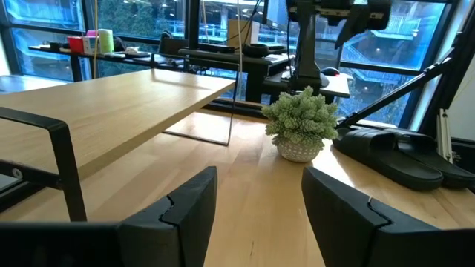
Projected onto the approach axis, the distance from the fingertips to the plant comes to 33.8 centimetres.
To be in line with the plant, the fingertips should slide 10.6 centimetres to the right.
